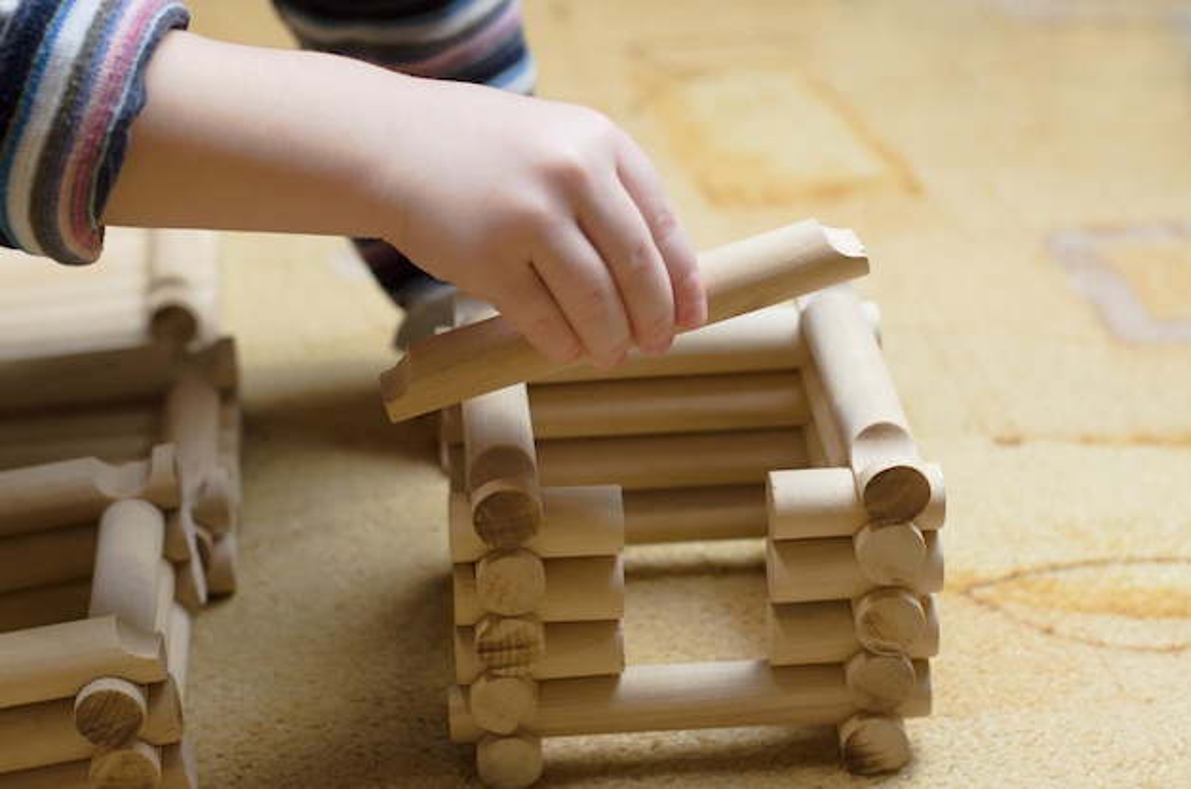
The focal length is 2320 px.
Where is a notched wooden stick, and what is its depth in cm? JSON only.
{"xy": [723, 284], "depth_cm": 60.4}
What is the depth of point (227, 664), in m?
0.694
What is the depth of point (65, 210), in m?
0.586
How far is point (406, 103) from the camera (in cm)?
59.3
